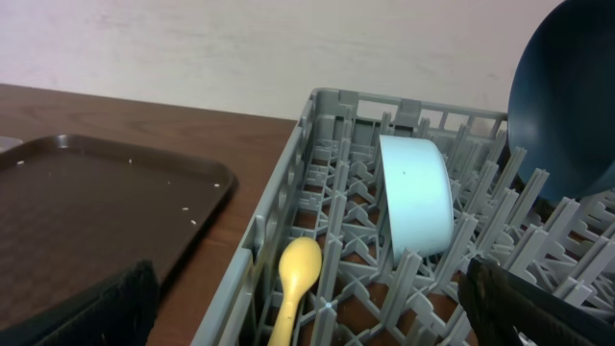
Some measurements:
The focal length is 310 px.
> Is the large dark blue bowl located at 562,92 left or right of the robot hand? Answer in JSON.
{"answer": "right"}
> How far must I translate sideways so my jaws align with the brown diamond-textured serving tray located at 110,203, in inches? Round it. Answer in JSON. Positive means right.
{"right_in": -9}
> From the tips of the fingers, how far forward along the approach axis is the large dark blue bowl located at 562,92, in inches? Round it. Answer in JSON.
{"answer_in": 11}
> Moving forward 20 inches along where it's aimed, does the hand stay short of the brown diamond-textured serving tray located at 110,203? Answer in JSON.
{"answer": false}
